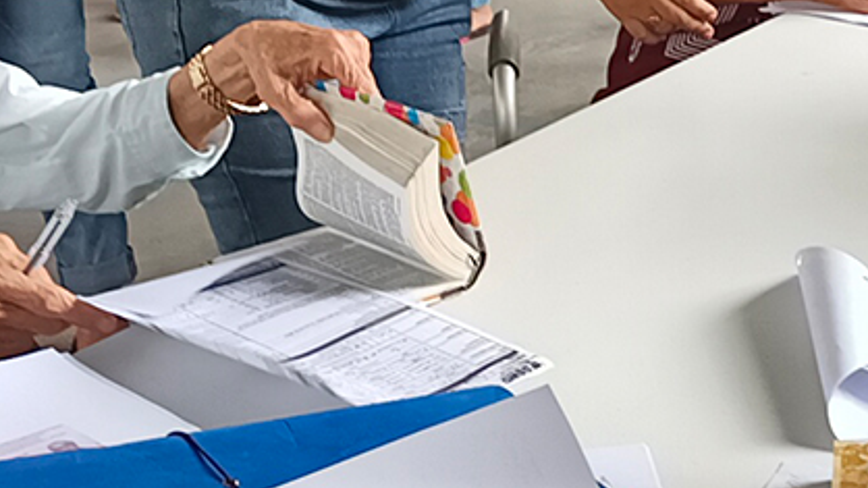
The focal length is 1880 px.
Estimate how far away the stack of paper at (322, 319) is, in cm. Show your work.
Opposite edges: (96, 302), (549, 367)
Real size ≈ 33.1 cm
Size in the image = √((549 - 96)² + (367 - 302)²) = 458 px
Distance = focal length × real size / size in the image = 1880 × 33.1 / 458 = 135.9 cm
